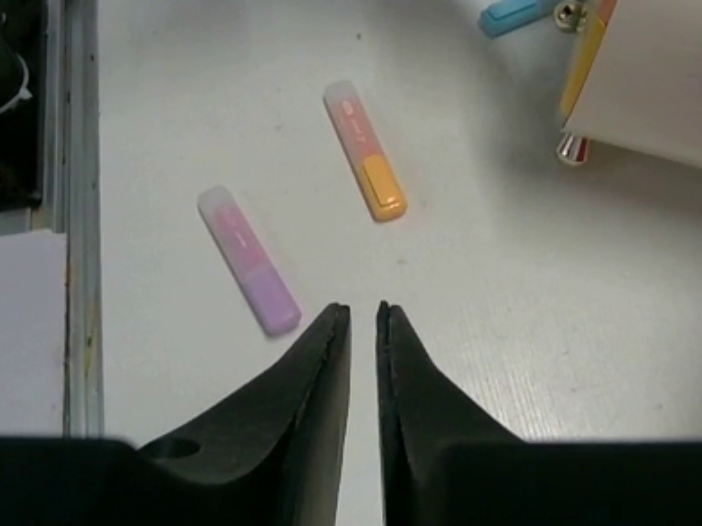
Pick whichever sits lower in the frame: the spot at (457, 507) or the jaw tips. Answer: The spot at (457, 507).
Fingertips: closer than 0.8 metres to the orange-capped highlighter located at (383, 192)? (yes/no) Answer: Yes.
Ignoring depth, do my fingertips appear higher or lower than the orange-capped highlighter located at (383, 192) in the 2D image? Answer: Lower.
